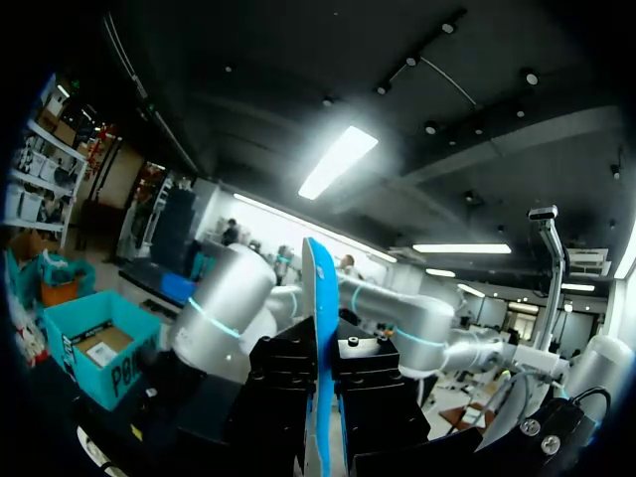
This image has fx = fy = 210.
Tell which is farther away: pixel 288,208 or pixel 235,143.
pixel 288,208

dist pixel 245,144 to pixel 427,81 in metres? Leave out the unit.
3.23

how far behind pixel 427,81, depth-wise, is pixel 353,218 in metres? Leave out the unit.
3.69

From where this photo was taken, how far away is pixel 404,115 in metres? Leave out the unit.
1.83

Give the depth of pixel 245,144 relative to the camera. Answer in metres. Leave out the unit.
3.44

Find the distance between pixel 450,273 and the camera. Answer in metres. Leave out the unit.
4.97

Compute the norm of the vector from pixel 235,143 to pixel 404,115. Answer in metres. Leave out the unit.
3.15

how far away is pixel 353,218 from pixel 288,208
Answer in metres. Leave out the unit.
1.55

